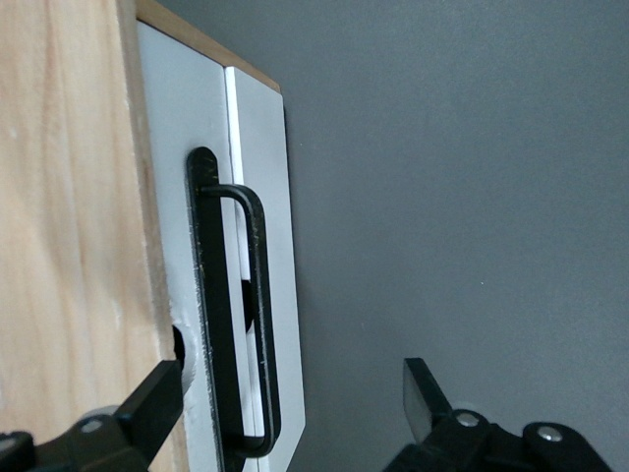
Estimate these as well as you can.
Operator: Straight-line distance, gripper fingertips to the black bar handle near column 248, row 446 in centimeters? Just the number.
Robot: 10.5
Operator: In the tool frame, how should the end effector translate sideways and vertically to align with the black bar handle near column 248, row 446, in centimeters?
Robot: left: 3.3; down: 7.4
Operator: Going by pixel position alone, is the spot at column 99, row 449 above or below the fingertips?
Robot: below
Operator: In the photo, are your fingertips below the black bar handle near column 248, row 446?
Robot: no
